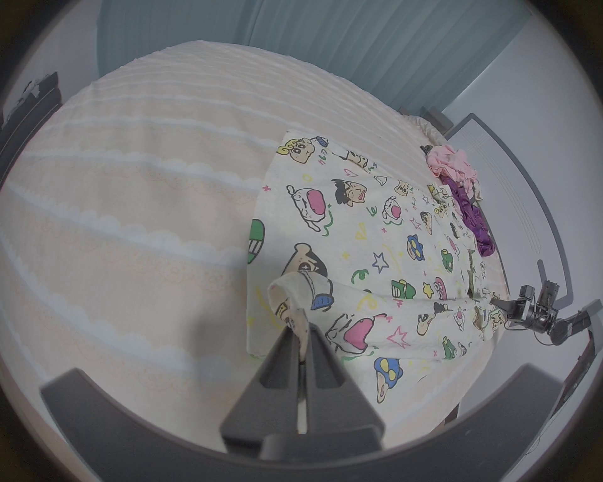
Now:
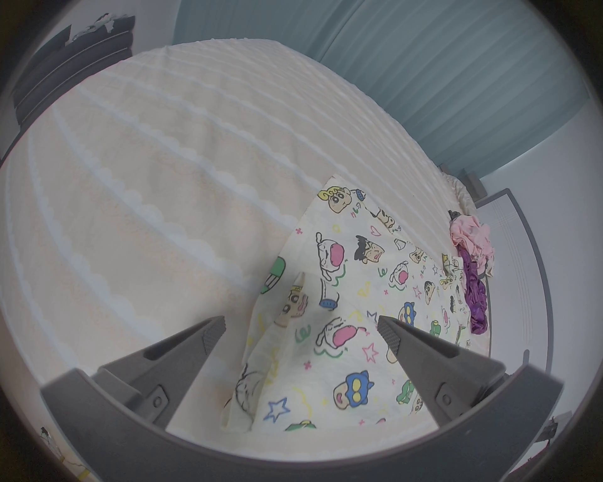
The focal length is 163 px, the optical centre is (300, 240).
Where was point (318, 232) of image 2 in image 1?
[289, 185]
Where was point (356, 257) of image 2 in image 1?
[339, 200]
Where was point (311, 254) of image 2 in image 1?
[288, 207]
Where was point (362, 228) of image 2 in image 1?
[335, 172]
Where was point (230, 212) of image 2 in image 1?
[186, 193]
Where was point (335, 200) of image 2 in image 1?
[297, 152]
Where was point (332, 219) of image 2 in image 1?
[300, 170]
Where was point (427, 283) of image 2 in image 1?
[422, 214]
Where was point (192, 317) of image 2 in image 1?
[175, 316]
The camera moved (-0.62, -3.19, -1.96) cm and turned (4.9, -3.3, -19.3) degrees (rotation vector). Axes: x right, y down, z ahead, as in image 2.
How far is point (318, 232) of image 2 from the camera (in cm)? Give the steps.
Match in image 1: (289, 185)
Lens distortion: small
With the camera's turn undone = (289, 185) rotated by (-4.9, 3.3, 19.3) degrees = (314, 201)
Parallax in y = 201 - 232 = -31 px
Pixels from centre = 201 - 240 = -39 px
Depth = (focal length * move down - pixels from centre * move ahead) / parallax = (163 * (-3.19) - (-39) * (-1.96)) / (-31) = (-519.97 - 76.44) / (-31) = -596.41 / (-31) = 19.2 cm
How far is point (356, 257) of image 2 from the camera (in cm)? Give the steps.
Match in image 1: (339, 200)
Lens distortion: small
With the camera's turn undone = (339, 200) rotated by (-4.9, 3.3, 19.3) degrees = (357, 230)
Parallax in y = 230 - 257 = -27 px
Pixels from centre = 230 - 240 = -10 px
Depth = (focal length * move down - pixels from centre * move ahead) / parallax = (163 * (-3.19) - (-10) * (-1.96)) / (-27) = (-519.97 - 19.6) / (-27) = -539.57 / (-27) = 20.0 cm
